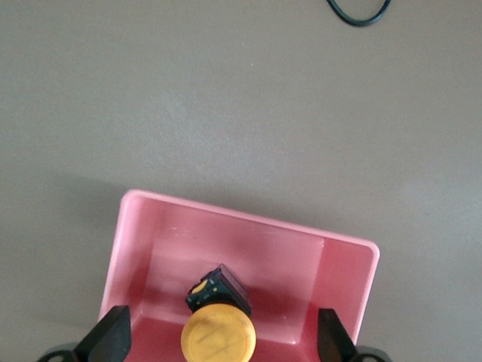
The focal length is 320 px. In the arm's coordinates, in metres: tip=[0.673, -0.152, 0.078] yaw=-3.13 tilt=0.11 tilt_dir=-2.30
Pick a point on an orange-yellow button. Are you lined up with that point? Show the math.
Orange-yellow button: pixel (218, 339)
Where the gripper would land: (226, 313)
Gap right in the image ≈ -0.004 m
Gap up in the image ≈ -0.012 m
Image right, in the arm's axes = (cos(yaw), sin(yaw)) = (cos(-3.13), sin(-3.13)) = (-1.000, -0.012)
Image up, in the arm's axes = (-sin(yaw), cos(yaw)) = (0.012, -1.000)
Move = gap right × image right + gap up × image up = -0.004 × (-1.000, -0.012) + (-0.012) × (0.012, -1.000) = (0.004, 0.012) m
Goal = tip + move = (0.673, -0.152) + (0.004, 0.012) = (0.677, -0.140) m
Length of the move = √(0.004² + 0.012²) = 0.013 m
Lined up (within 0.02 m)? 0.013 < 0.02, so yes
